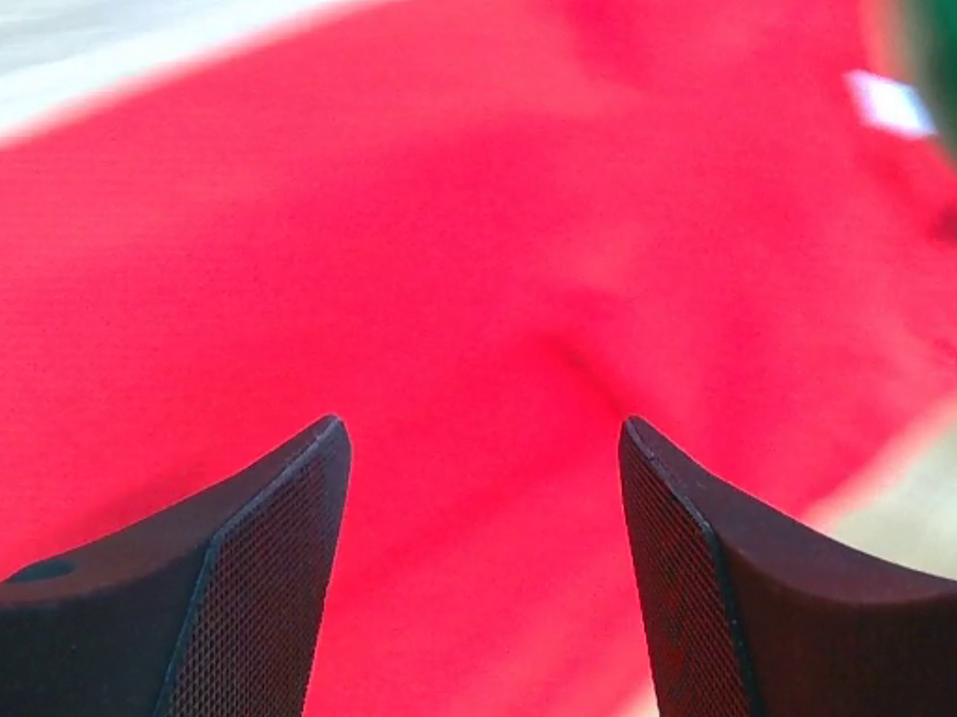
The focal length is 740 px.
- With a tolerance of 0.02 m, is the gripper pointed at the red cloth near 557,191? (yes/no)
- no
- How far does the white tag near 890,105 sit to either side of the jaws?
- right 0.187 m
- From the tips of the fingers, how far forward along the approach axis is the white tag near 890,105?
- 0.225 m
